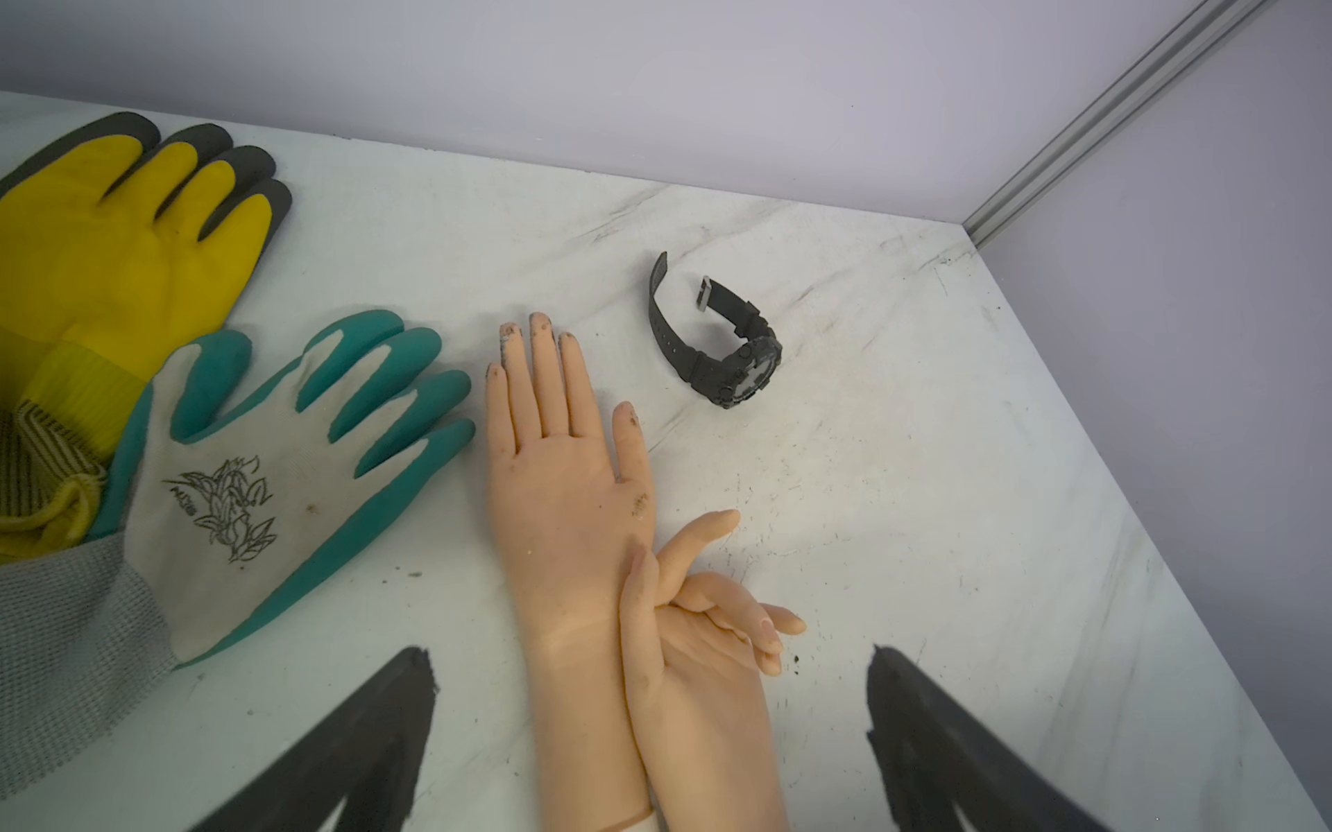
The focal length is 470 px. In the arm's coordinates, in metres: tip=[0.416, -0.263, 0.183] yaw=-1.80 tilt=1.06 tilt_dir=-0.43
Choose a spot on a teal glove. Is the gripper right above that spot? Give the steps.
Teal glove: pixel (288, 462)
Spot straight below the gripper: (552, 697)
Offset right in the image: about -0.128 m
Offset up in the image: about 0.086 m
Image right, in the arm's axes = (cos(yaw), sin(yaw)) = (cos(-1.80), sin(-1.80)) = (-0.227, -0.974)
Image up, in the arm's axes = (-sin(yaw), cos(yaw)) = (0.974, -0.227)
Move = offset right * image right + offset up * image up = -0.128 * (-0.227, -0.974) + 0.086 * (0.974, -0.227) = (0.113, 0.105) m
Target = tip + move = (0.416, -0.263) + (0.113, 0.105) = (0.529, -0.158) m
Distance to move = sqrt(0.113^2 + 0.105^2) = 0.154 m
Lined up (within 0.02 m)? 0.154 >= 0.02, so no
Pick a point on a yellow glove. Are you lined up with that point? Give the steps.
Yellow glove: pixel (107, 236)
Spot straight below the gripper: (552, 697)
Offset right in the image: about -0.233 m
Offset up in the image: about 0.178 m
Image right, in the arm's axes = (cos(yaw), sin(yaw)) = (cos(-1.80), sin(-1.80)) = (-0.227, -0.974)
Image up, in the arm's axes = (-sin(yaw), cos(yaw)) = (0.974, -0.227)
Move = offset right * image right + offset up * image up = -0.233 * (-0.227, -0.974) + 0.178 * (0.974, -0.227) = (0.226, 0.187) m
Target = tip + move = (0.416, -0.263) + (0.226, 0.187) = (0.642, -0.076) m
Distance to move = sqrt(0.226^2 + 0.187^2) = 0.293 m
Lined up (within 0.02 m)? 0.293 >= 0.02, so no
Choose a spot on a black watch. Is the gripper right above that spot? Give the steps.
Black watch: pixel (749, 362)
Spot straight below the gripper: (552, 697)
Offset right in the image: about 0.102 m
Offset up in the image: about 0.175 m
Image right, in the arm's axes = (cos(yaw), sin(yaw)) = (cos(-1.80), sin(-1.80)) = (-0.227, -0.974)
Image up, in the arm's axes = (-sin(yaw), cos(yaw)) = (0.974, -0.227)
Move = offset right * image right + offset up * image up = 0.102 * (-0.227, -0.974) + 0.175 * (0.974, -0.227) = (0.147, -0.139) m
Target = tip + move = (0.416, -0.263) + (0.147, -0.139) = (0.563, -0.402) m
Distance to move = sqrt(0.147^2 + (-0.139)^2) = 0.202 m
Lined up (within 0.02 m)? 0.202 >= 0.02, so no
